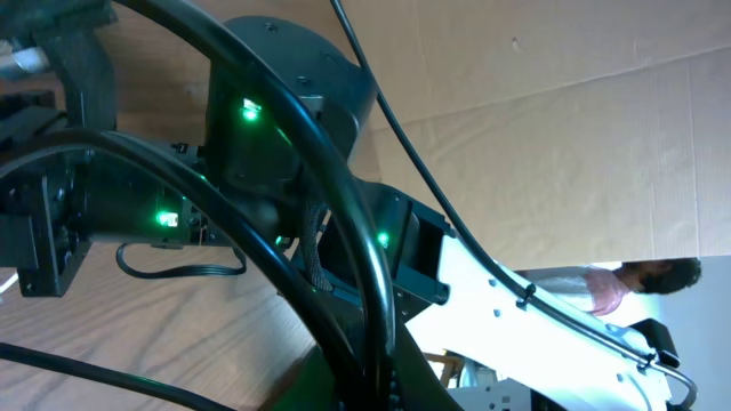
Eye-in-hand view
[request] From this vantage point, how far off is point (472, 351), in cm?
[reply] 21.1 centimetres.
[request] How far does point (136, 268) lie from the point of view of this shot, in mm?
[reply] 366 millimetres.
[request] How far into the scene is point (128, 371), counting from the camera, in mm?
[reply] 348 millimetres.
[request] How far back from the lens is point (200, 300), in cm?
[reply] 42.9 centimetres.
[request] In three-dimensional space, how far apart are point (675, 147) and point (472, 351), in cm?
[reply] 81.7 centimetres.
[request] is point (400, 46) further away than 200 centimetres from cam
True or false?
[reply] False.
